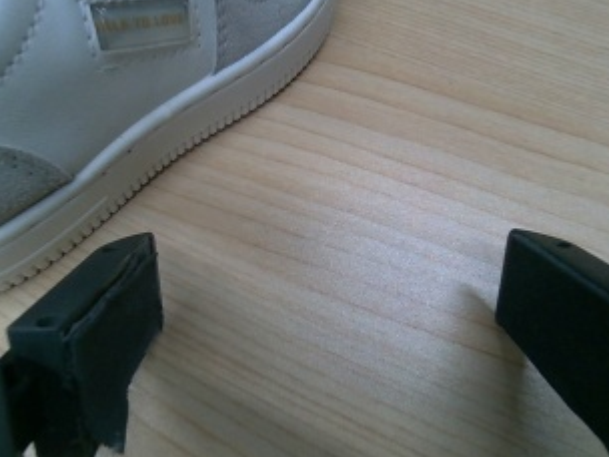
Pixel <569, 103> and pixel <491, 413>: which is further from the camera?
Pixel <569, 103>, by depth.
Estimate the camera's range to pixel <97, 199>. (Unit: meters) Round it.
About 0.10 m.
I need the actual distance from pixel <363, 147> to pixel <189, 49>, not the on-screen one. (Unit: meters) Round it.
The distance is about 0.05 m.
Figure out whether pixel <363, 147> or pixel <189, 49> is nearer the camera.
Pixel <189, 49> sits closer.
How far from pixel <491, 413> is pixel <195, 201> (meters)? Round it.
About 0.09 m, straight-line.
